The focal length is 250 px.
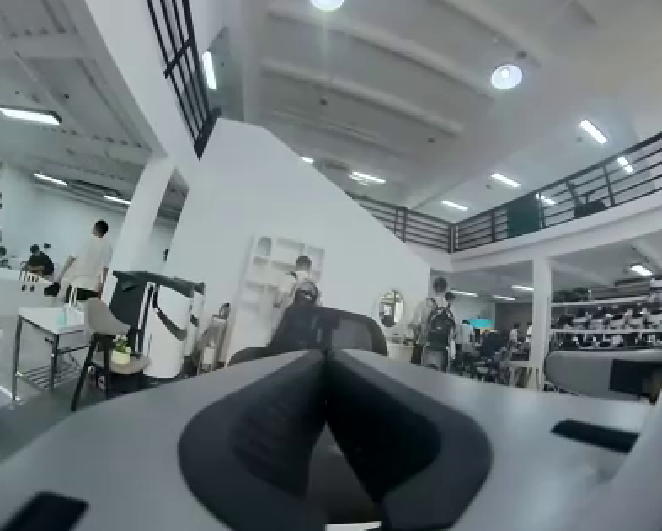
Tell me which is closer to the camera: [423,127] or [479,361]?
[479,361]

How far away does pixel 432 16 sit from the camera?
10.544 feet

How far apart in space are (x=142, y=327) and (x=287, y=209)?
2.441m

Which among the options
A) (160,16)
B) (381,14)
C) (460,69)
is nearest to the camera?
(160,16)

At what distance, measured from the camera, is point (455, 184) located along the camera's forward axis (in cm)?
679.2

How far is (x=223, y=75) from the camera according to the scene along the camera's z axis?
4.355 m

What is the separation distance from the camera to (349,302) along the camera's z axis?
145.76 inches

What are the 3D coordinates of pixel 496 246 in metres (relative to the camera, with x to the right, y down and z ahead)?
(3.368, -0.286, 4.733)

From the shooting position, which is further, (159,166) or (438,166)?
(438,166)

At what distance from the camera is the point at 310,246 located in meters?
3.607

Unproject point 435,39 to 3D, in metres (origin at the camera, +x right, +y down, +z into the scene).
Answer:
(2.175, -4.407, 3.692)

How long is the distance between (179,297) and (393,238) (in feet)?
10.393

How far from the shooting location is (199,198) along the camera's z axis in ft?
11.065

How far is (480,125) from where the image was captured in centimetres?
552.3

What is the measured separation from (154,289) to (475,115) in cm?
742.0

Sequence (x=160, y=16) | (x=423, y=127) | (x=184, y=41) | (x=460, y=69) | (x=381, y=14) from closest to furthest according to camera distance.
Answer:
(x=160, y=16) < (x=184, y=41) < (x=381, y=14) < (x=460, y=69) < (x=423, y=127)

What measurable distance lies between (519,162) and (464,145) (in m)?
1.589

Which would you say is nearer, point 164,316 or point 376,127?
point 164,316

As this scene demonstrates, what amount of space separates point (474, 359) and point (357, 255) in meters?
3.124

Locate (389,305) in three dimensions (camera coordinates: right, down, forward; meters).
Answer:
(0.884, 0.619, 3.842)

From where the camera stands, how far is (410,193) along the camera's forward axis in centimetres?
851.5

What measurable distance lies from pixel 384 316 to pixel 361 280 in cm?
63.1

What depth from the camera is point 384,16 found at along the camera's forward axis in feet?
11.188
